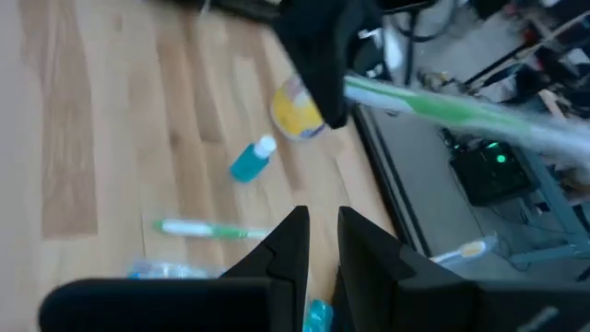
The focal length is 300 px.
### Find the gripper-frame vertical offset from the pointing axis to the green-bristled toothbrush at (181, 227). Reply in plain English.
Target offset 14.1 cm down.

### Say the depth of the green-bristled toothbrush at (181, 227). Reply in plain English.
Estimated at 36.5 cm.

### From the wrist camera view, how far is the white cap from the fingertips? Reply in plain English.
Estimated at 28.1 cm.

### how far left-right is the green-bristled toothbrush at (181, 227) relative to the hand
Reply in plain English.
15.0 cm left, roughly.

